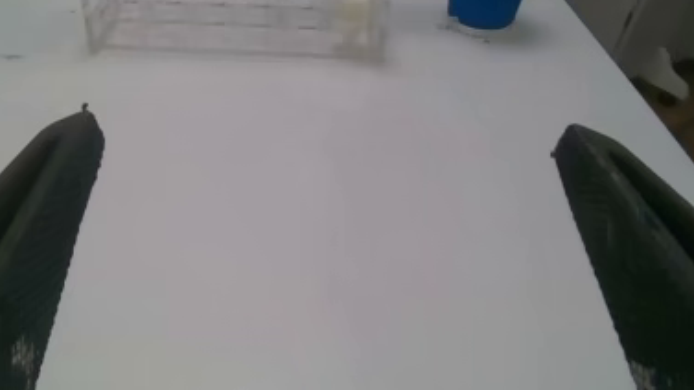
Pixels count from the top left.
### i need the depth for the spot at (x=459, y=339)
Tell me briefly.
Roughly 30.0 centimetres.

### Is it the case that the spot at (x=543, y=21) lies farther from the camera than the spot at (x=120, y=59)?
Yes.

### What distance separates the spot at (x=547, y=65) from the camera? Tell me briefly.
Depth: 50.4 centimetres.

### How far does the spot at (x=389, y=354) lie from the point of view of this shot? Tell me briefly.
About 29.0 centimetres from the camera.

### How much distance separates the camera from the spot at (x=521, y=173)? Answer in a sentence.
It's roughly 39.7 centimetres from the lens.

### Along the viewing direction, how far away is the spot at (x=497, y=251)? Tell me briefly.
34.6 centimetres, roughly.

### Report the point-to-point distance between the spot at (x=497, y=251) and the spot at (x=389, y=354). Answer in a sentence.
It comes to 9.5 centimetres.

